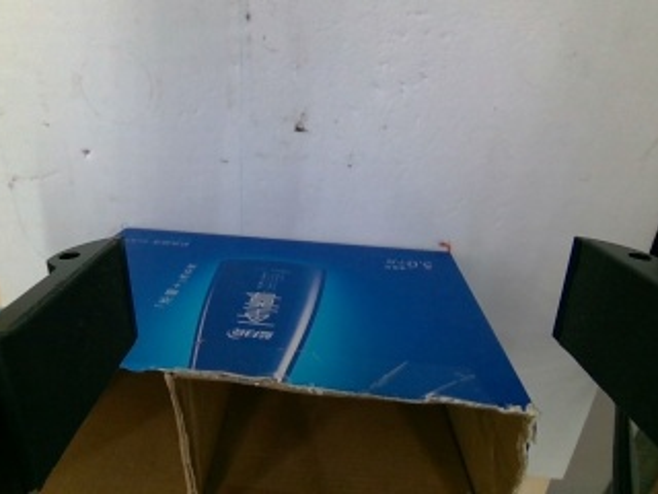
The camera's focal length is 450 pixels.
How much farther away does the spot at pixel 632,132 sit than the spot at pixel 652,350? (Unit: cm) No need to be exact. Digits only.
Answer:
22
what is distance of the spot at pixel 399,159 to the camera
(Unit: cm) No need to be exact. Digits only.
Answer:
31
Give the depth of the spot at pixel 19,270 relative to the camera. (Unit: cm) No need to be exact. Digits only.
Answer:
34
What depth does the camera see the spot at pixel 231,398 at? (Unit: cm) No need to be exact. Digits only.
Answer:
30
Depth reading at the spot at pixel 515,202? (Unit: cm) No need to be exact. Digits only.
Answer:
32
